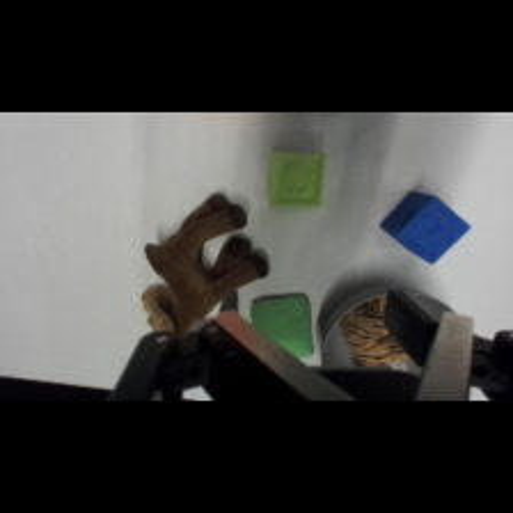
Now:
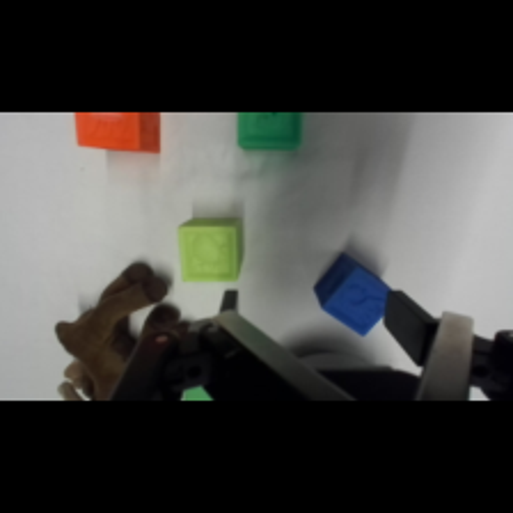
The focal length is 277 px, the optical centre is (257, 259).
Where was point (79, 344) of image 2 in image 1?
[167, 263]
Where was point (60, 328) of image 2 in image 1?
[149, 249]
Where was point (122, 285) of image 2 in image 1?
[206, 212]
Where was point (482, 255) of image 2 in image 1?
out of view
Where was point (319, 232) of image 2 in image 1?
[391, 170]
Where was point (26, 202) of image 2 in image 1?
[119, 131]
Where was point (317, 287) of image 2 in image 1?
[384, 223]
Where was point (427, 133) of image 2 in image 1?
out of view
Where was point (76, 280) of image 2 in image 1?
[158, 210]
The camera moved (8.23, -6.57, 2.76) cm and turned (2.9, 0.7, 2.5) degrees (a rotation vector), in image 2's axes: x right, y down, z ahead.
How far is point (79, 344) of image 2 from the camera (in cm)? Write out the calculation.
Same point in image 1: (167, 263)
Lens distortion: small
Without the rotation = (167, 263) rotated by (-2.9, -0.7, -2.5) degrees = (164, 281)
Parallax in x = 164 − 79 = 85 px
Pixels from centre = 164 − 257 = -93 px
Depth = (focal length × move right − pixels from centre × move ahead) ÷ parallax = (277 × 8.23 − (-93) × 2.76) ÷ 85 = (2279.71 − (-256.68)) ÷ 85 = 2536.39 ÷ 85 = 29.8 cm
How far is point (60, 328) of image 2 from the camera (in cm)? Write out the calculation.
Same point in image 1: (149, 249)
Lens distortion: small
Without the rotation = (149, 249) rotated by (-2.9, -0.7, -2.5) degrees = (145, 268)
Parallax in x = 145 − 60 = 85 px
Pixels from centre = 145 − 257 = -112 px
Depth = (focal length × move right − pixels from centre × move ahead) ÷ parallax = (277 × 8.23 − (-112) × 2.76) ÷ 85 = (2279.71 − (-309.12)) ÷ 85 = 2588.83 ÷ 85 = 30.5 cm
